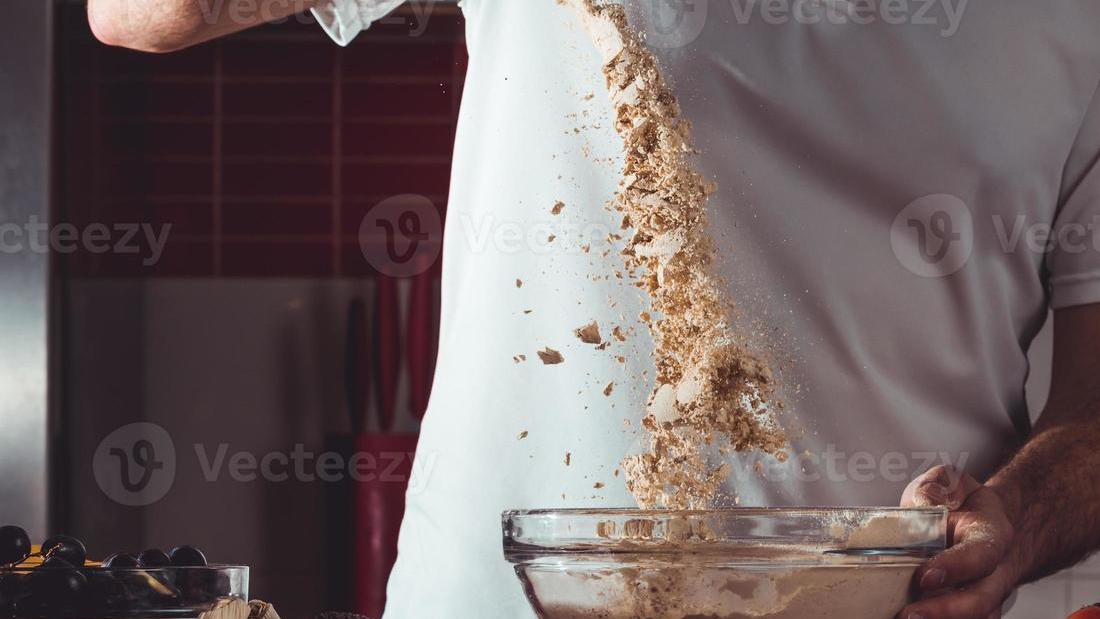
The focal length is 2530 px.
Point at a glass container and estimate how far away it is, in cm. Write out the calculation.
Position in the image: (720, 598)
Opposite edges: (529, 602), (911, 589)
Size in pixels = sqrt((911 - 529)^2 + (602 - 589)^2) = 382 px
Physical size: about 18.1 cm
Depth = focal length * physical size / size in pixels = 2530 * 18.1 / 382 = 119.9 cm
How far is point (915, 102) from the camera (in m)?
1.616
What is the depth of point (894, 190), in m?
1.607
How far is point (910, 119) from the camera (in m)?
1.613
